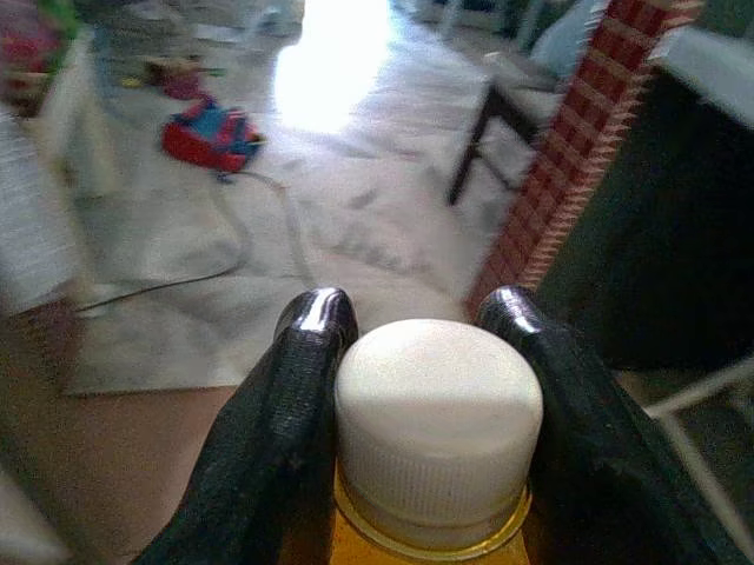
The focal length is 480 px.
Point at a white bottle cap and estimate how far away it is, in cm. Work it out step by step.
Position in the image: (438, 405)
Opposite edges: (337, 419), (531, 456)
Span in pixels = √((531 - 337)² + (456 - 419)²) = 197 px
True span ≈ 2.6 cm
Distance = focal length · true span / span in pixels = 480 · 2.6 / 197 = 6.3 cm
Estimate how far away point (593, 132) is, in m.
0.738
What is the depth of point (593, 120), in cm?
73.6
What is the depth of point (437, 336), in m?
0.074
